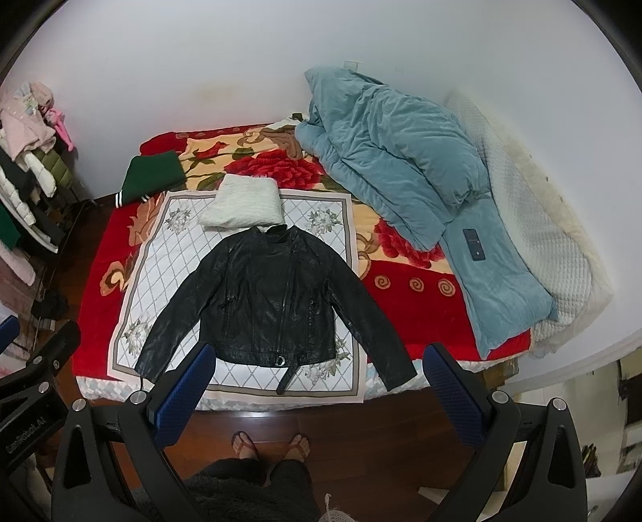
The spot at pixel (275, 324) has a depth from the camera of 72.6 cm.
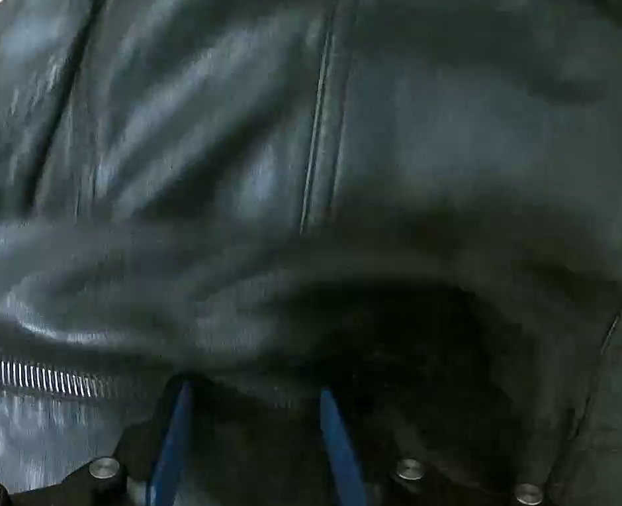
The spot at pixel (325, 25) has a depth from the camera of 10.6 cm.
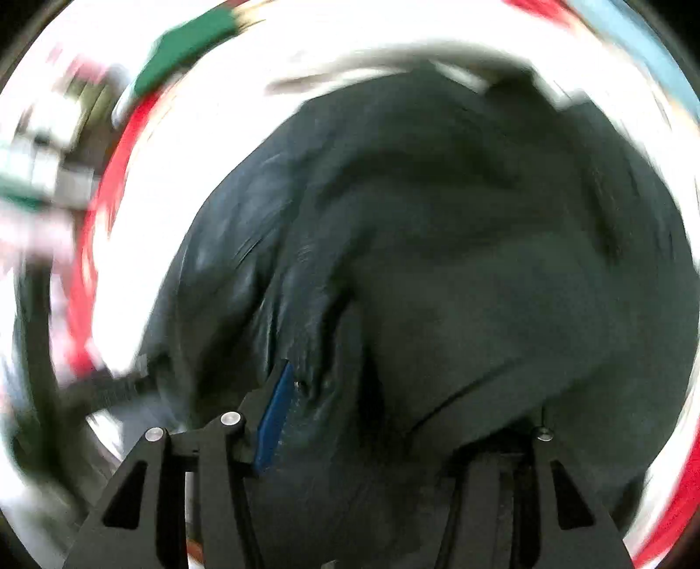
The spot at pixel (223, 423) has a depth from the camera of 7.4 cm.
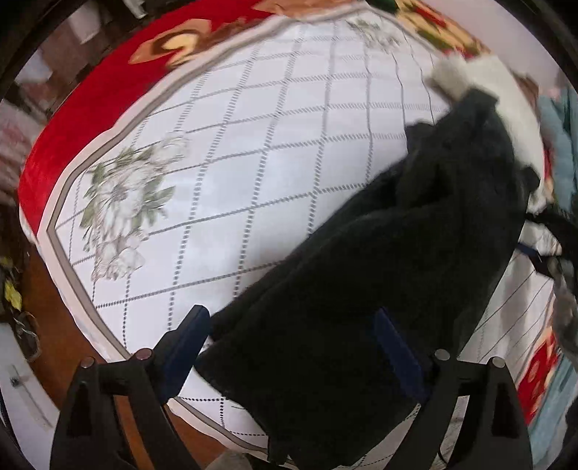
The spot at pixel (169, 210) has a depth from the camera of 20.9 cm.
